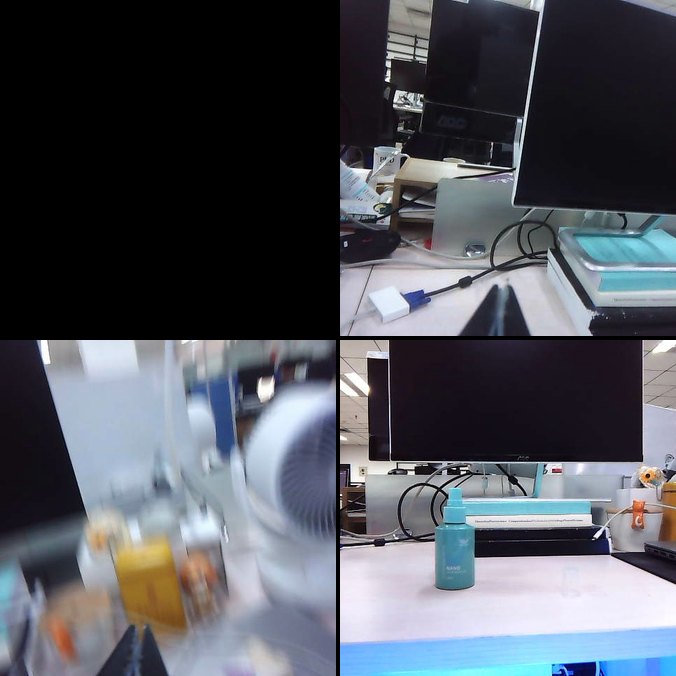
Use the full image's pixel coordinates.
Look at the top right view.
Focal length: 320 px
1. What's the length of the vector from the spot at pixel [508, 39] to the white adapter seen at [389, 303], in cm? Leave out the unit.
65.9
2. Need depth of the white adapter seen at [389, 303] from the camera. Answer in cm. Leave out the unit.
47.9
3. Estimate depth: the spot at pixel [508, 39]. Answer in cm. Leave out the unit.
82.9
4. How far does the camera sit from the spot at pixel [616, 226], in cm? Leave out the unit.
66.5
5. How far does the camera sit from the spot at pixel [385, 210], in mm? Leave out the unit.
666
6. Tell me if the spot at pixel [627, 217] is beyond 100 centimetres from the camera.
Nope.
